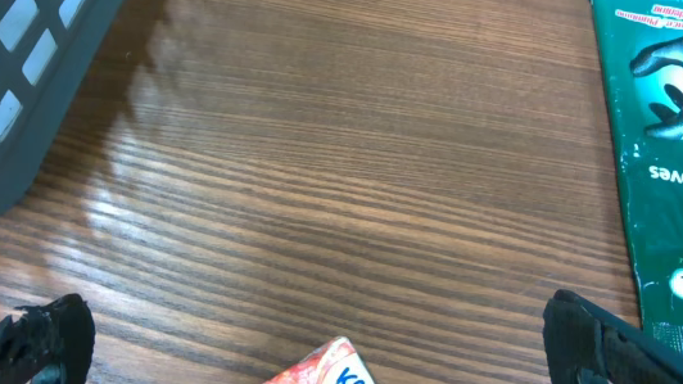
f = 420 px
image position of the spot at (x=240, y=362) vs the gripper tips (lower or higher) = Lower.
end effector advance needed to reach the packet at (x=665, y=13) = 24.6 centimeters.
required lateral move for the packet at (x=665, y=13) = Right.
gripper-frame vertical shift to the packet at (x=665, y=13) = Up by 4.3 centimeters.
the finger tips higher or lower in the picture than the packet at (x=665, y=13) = Lower.
